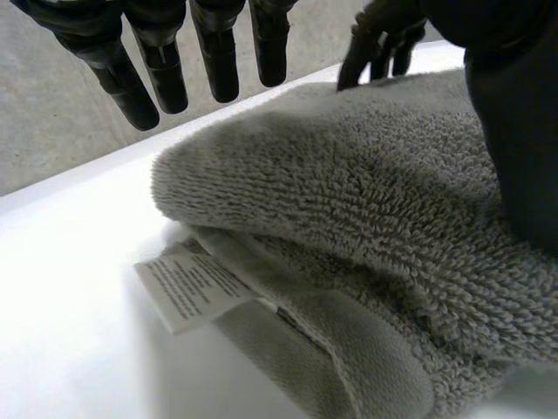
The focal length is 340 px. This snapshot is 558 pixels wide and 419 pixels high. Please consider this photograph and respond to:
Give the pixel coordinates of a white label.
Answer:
(188, 289)

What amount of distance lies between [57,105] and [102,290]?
0.441 m

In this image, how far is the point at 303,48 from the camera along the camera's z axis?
2.552 feet

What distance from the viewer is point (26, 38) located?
0.511 m

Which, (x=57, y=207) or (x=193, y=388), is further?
(x=57, y=207)

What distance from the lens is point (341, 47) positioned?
83.5 cm

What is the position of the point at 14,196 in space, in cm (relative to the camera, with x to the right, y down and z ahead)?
(-39.9, -2.3, 50.9)

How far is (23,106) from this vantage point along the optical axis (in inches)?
20.83

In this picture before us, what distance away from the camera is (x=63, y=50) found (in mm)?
539

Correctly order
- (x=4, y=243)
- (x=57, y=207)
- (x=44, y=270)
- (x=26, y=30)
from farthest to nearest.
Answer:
1. (x=26, y=30)
2. (x=57, y=207)
3. (x=4, y=243)
4. (x=44, y=270)

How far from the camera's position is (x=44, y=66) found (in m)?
0.531

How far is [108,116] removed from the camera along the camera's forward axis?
59.7 centimetres

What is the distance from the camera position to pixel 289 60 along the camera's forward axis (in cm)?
76.6

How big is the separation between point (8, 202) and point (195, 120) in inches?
13.00

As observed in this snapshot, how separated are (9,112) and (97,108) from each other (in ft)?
0.401

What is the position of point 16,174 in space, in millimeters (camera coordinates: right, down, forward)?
(-424, -61, 545)

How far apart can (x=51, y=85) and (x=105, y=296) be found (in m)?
0.459

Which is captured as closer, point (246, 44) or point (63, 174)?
point (63, 174)
